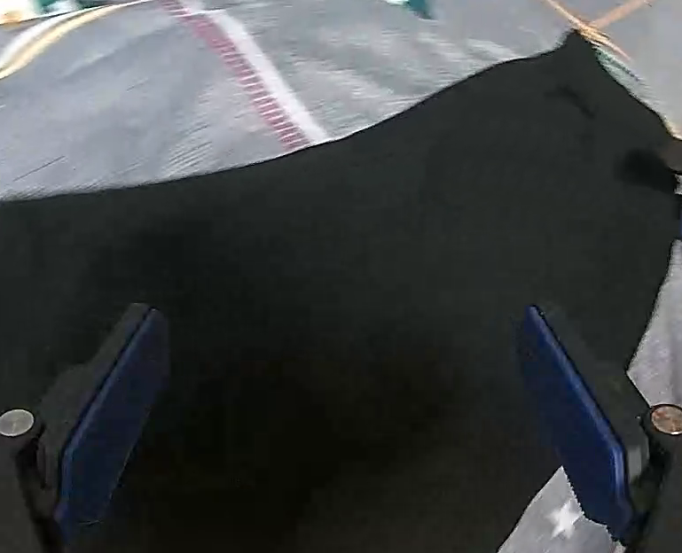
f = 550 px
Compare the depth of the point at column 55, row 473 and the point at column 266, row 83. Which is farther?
The point at column 266, row 83.
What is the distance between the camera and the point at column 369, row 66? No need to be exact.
Around 0.28m.
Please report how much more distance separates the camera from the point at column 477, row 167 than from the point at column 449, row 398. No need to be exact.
Around 0.04m.
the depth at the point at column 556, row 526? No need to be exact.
Around 0.21m.
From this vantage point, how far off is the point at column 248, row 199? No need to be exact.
Around 0.23m.
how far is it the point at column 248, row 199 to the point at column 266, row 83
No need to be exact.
Around 0.07m.
